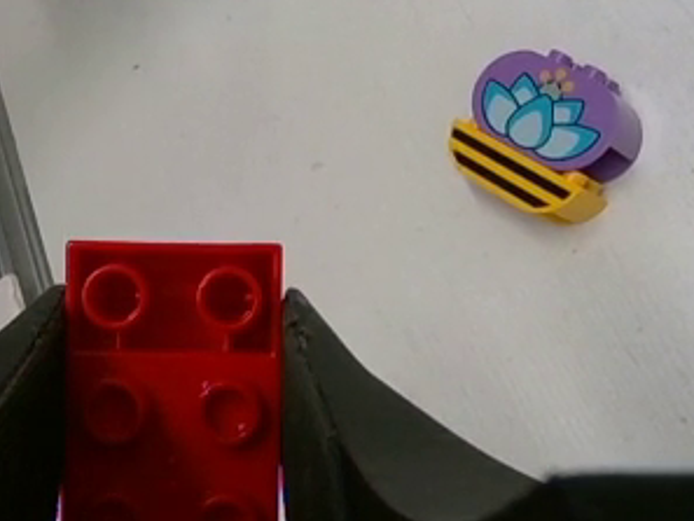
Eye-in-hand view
Euclidean distance point (641, 52) to point (155, 517) (centimeters):
32.2
Euclidean distance point (244, 113) to point (75, 442) (centimeters):
39.1
Euclidean distance point (442, 283) to point (664, 197) (centimeters):
10.1
point (664, 197) vs point (155, 517) nearer:
point (155, 517)
point (442, 283) camera range (centimeters):
42.7
